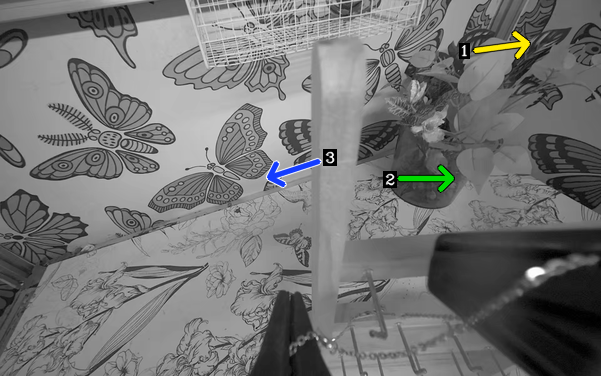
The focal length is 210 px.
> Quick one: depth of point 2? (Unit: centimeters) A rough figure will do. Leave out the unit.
41
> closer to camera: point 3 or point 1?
point 1
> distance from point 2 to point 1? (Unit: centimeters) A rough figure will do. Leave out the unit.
22
